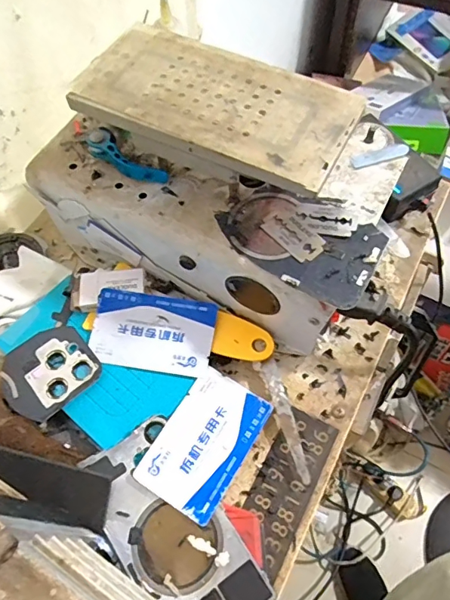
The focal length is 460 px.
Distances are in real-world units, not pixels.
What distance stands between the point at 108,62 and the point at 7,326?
20.3 centimetres

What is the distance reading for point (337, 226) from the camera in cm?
29.0

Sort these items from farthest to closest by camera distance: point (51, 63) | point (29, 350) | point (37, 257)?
point (51, 63)
point (37, 257)
point (29, 350)

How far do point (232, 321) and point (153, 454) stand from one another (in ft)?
0.342

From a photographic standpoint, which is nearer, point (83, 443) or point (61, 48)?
point (83, 443)

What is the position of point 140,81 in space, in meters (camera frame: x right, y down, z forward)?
(-0.052, -0.135, 0.286)

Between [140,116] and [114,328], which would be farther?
[114,328]

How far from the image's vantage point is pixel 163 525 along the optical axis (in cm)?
27.5

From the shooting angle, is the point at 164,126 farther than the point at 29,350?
No

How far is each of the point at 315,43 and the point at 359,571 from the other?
1.248m

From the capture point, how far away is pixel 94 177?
32.0cm

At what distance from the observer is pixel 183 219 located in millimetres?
302

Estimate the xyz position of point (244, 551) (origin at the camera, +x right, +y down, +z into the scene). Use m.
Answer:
(0.011, 0.148, 0.273)

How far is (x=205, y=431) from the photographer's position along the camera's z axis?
0.299m

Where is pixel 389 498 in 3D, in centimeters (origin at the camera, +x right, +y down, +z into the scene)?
(43.8, 52.6, 122.8)

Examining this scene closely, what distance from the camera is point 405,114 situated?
3.091ft

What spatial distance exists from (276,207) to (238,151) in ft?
0.190

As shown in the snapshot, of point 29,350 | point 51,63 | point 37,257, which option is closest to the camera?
point 29,350

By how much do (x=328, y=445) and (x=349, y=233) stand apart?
140 mm

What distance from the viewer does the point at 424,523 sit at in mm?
1209

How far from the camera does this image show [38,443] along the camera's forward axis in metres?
0.293

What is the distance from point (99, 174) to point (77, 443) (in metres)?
0.183

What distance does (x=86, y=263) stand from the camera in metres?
0.379
